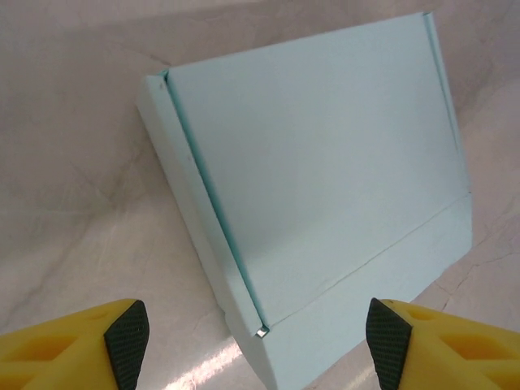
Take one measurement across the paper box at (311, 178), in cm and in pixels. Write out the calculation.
Actual span ≈ 13.8 cm
Opposite edges: (281, 43), (350, 350)
Apparent span = sqrt((350 - 281)^2 + (350 - 43)^2) = 315 px
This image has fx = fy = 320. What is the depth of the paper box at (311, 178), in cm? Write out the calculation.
Depth = focal length * actual span / apparent span = 320 * 13.8 / 315 = 14.0 cm
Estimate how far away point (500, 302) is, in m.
0.28
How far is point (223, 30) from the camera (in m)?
0.16
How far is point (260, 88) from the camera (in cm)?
12.0
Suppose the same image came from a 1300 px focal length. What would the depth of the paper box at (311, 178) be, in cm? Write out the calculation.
Depth = focal length * actual span / apparent span = 1300 * 13.8 / 315 = 57.0 cm
